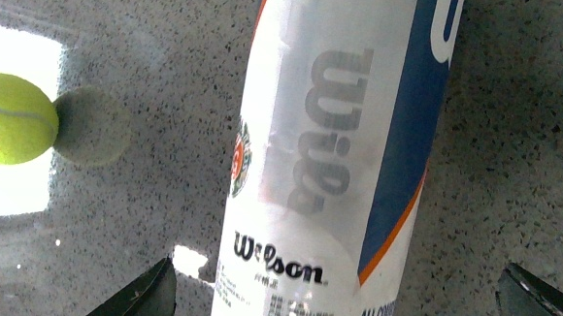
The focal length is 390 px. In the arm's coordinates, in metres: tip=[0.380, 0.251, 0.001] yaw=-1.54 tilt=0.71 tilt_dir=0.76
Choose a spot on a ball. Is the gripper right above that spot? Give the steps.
Ball: pixel (21, 116)
Spot straight below the gripper: (357, 257)
Error right in the picture ~ -0.249 m
Error up in the picture ~ 0.063 m
Picture right, in the arm's axes = (cos(yaw), sin(yaw)) = (cos(-1.54), sin(-1.54)) = (0.031, -1.000)
Picture up, in the arm's axes = (-sin(yaw), cos(yaw)) = (1.000, 0.031)
Move = error right * picture right + error up * picture up = -0.249 * (0.031, -1.000) + 0.063 * (1.000, 0.031) = (0.055, 0.251) m
New position = tip + move = (0.380, 0.251) + (0.055, 0.251) = (0.435, 0.502) m
Distance to move = sqrt(0.055**2 + 0.251**2) = 0.257 m
Lined up (within 0.02 m)? 0.257 >= 0.02, so no
